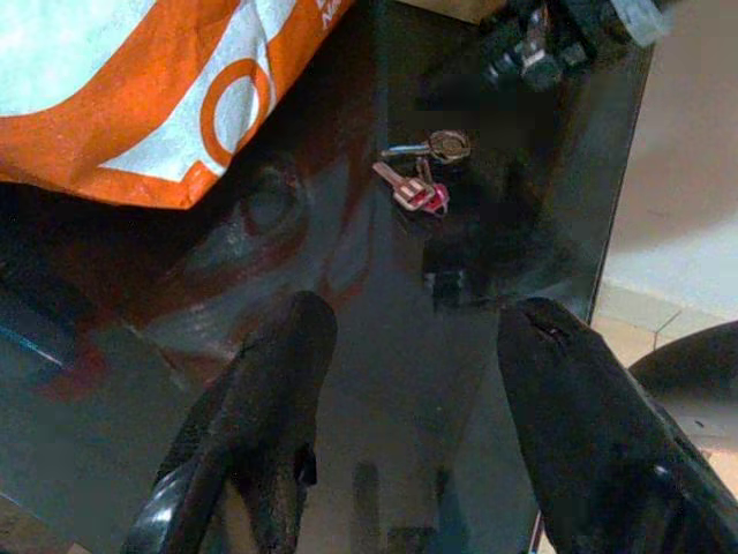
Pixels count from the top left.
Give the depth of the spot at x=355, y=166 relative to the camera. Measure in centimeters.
28.1
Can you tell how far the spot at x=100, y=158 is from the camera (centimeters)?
22.3
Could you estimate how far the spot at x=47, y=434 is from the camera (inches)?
8.2
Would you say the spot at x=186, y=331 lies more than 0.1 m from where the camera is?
yes
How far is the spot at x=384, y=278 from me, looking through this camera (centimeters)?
24.1
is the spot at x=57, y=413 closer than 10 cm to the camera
no
